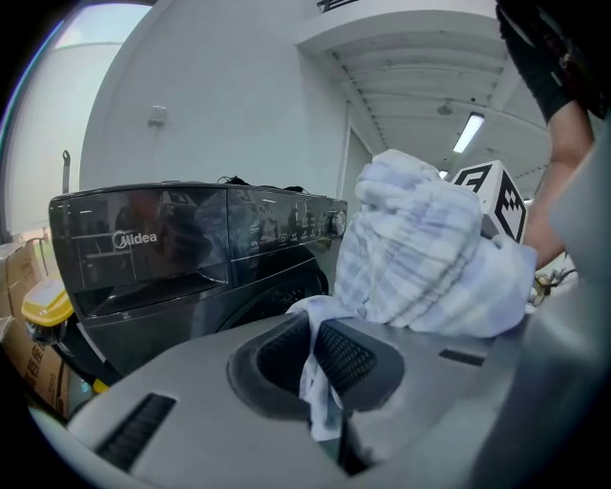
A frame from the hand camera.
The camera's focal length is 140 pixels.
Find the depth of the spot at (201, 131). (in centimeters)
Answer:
57.2 centimeters
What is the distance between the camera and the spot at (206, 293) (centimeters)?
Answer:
14.9 centimeters
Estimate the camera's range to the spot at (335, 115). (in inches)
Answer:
57.0 inches
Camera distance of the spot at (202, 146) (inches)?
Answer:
24.0 inches
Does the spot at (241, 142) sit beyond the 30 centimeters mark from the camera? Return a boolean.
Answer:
true
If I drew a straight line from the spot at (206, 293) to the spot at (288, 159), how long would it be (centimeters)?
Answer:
123.7 centimeters
